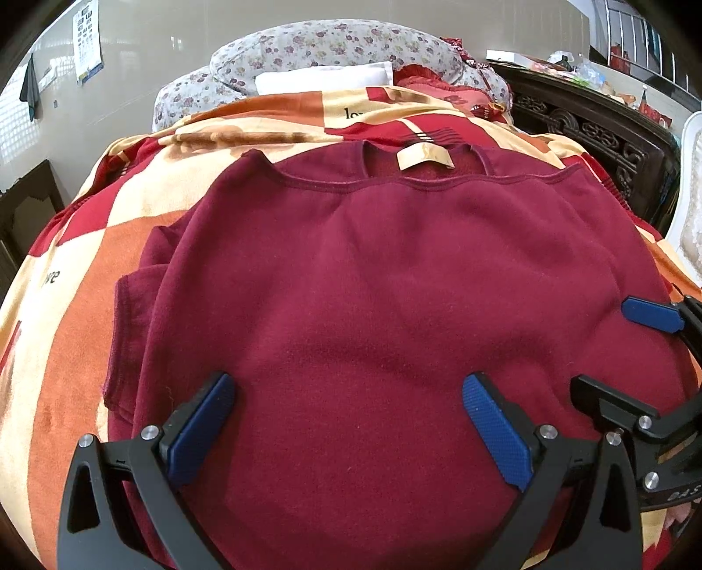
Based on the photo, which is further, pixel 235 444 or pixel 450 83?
pixel 450 83

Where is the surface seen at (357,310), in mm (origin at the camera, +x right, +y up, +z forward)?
(4, -7, 121)

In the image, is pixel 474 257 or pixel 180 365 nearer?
pixel 180 365

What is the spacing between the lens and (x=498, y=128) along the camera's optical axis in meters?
0.359

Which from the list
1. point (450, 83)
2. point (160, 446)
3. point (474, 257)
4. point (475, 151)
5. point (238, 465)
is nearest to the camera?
point (160, 446)

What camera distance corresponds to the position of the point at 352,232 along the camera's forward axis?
0.160 m

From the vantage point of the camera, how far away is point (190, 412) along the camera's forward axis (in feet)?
0.243

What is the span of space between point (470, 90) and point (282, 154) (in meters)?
0.843

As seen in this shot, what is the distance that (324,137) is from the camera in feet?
0.806

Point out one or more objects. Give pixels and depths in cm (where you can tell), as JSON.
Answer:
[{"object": "maroon sweater", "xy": [373, 285], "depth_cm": 13.7}, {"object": "dark red fleece sweatshirt", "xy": [386, 307], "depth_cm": 12.6}, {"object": "orange-and-red patterned blanket", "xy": [66, 315]}, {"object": "pillows", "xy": [324, 79], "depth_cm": 58.1}]

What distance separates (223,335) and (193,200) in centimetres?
14.1

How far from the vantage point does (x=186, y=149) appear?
0.859 ft

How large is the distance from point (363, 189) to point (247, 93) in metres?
0.767

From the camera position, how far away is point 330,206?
17.1 centimetres

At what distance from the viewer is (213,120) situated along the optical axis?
319 mm

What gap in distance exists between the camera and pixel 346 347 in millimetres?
112

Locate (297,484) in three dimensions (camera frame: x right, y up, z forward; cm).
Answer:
(-1.9, -7.0, 8.1)

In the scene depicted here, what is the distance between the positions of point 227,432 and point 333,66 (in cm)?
90.0
